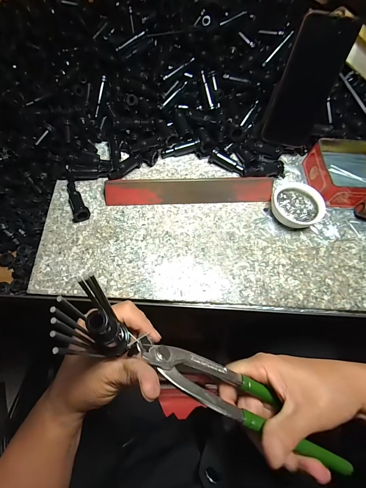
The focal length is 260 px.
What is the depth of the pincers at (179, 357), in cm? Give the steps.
Edge pixels: (140, 354), (350, 463)
Actual size ≈ 20.0 cm
Size in pixels = √((350 - 140)² + (463 - 354)²) = 237 px
Distance = focal length · actual size / size in pixels = 260 · 20.0 / 237 = 21.9 cm
